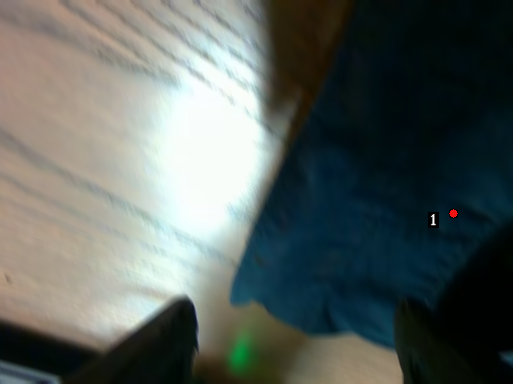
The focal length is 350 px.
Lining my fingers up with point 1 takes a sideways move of 6.8 cm to the right.
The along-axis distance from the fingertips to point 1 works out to 5.7 cm.
